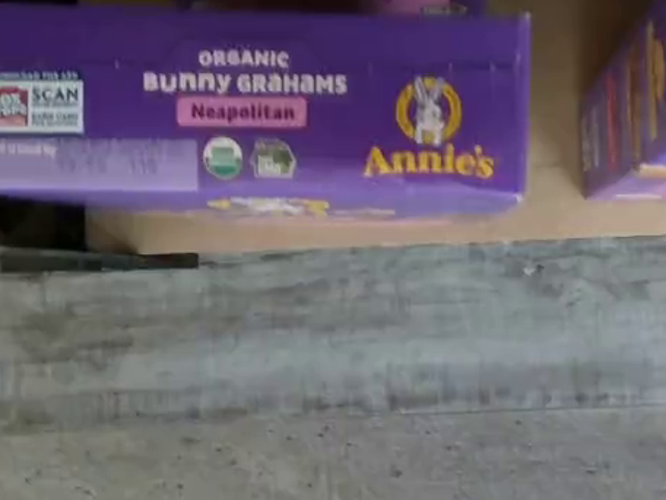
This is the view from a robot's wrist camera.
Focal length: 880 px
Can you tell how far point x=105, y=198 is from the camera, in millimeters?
approximately 240 mm
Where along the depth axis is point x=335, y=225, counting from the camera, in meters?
approximately 0.411 m
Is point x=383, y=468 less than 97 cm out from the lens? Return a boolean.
true
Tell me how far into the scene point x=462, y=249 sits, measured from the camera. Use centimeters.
approximately 47.5 cm
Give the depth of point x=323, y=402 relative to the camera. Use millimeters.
approximately 482 mm
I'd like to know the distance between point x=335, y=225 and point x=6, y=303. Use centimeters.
approximately 21.2 cm
